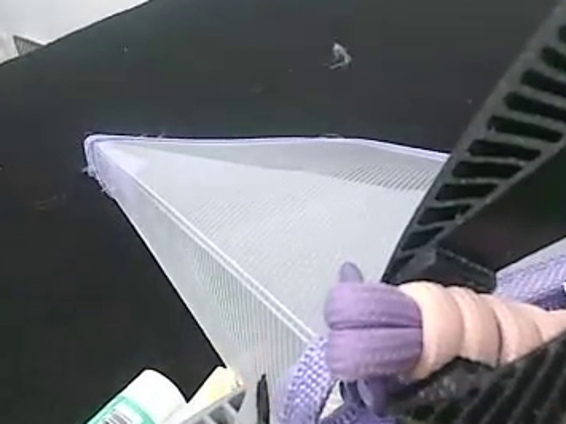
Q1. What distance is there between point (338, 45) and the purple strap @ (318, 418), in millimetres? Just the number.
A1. 370

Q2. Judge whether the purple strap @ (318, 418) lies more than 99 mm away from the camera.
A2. Yes

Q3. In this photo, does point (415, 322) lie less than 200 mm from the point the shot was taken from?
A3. Yes

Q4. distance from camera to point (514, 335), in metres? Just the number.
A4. 0.107

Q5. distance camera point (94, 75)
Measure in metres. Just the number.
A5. 0.487

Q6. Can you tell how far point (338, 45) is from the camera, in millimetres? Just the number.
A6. 470

